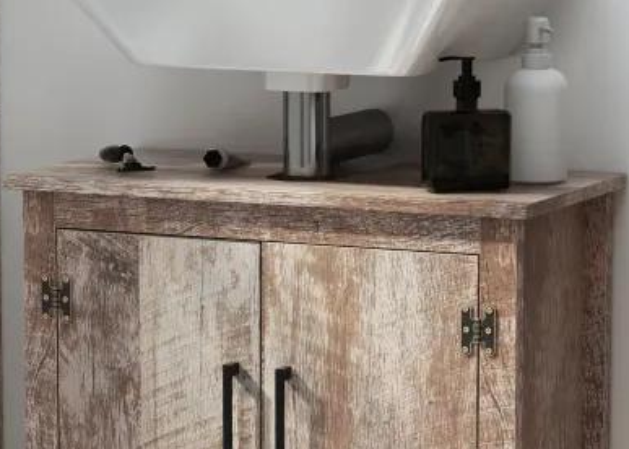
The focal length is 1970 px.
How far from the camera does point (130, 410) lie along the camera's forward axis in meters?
2.84

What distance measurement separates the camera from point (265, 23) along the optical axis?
8.73ft

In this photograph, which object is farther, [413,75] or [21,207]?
[21,207]

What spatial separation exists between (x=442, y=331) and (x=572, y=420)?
1.15 ft

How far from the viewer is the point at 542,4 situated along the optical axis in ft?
9.53

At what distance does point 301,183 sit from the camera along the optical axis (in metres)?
2.78

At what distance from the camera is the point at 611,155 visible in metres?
2.94

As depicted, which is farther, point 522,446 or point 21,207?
point 21,207

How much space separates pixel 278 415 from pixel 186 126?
0.66 meters

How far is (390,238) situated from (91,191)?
17.6 inches

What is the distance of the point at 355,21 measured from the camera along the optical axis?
102 inches

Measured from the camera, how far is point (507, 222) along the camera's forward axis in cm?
259

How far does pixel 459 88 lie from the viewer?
2.71 meters

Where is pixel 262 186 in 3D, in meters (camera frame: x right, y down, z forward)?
(-0.07, -0.05, 2.74)

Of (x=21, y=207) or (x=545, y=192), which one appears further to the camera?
(x=21, y=207)

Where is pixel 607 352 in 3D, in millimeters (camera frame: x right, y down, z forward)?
(433, 189, 2922)

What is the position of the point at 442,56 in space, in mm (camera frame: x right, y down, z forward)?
(175, -229, 2705)

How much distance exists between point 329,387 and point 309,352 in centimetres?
6

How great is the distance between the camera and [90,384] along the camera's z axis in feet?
9.39

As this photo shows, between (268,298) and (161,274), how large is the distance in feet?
0.55

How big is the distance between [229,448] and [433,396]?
31 centimetres
